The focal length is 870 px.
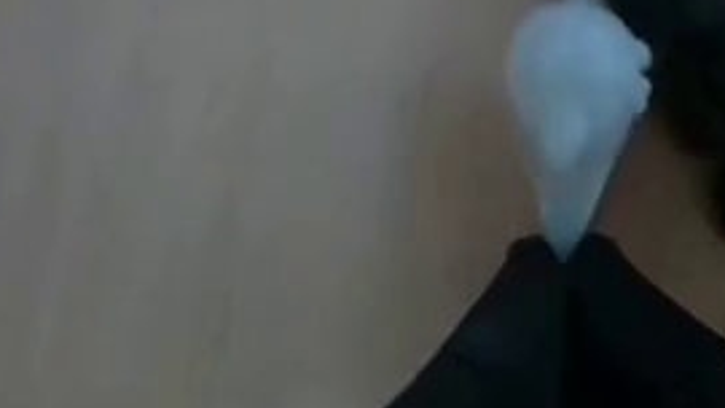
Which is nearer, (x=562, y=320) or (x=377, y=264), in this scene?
(x=562, y=320)

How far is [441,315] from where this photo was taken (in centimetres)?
11.1

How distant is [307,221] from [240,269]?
0.42 inches

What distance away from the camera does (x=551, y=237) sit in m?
0.104

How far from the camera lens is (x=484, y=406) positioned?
0.217ft

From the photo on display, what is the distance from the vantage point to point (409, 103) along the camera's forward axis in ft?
0.362

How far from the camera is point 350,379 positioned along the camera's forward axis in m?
0.114

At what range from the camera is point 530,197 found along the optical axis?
10.9 centimetres

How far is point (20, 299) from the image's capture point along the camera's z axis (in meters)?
0.120

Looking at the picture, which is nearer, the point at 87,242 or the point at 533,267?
the point at 533,267

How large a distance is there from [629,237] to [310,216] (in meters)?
0.040

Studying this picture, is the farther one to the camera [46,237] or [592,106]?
[46,237]

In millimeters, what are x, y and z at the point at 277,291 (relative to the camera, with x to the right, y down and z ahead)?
(-10, 11, 115)

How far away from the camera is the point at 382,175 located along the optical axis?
112mm

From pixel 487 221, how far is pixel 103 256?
0.050 m

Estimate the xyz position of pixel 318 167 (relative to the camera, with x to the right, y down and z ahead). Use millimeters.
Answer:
(-5, -5, 113)

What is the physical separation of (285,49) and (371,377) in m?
0.043

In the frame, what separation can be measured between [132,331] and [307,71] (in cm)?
4.0

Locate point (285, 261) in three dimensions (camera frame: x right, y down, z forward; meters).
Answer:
(-0.009, 0.007, 0.114)

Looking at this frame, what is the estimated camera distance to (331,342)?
0.114 m

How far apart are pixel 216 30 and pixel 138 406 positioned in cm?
4.9
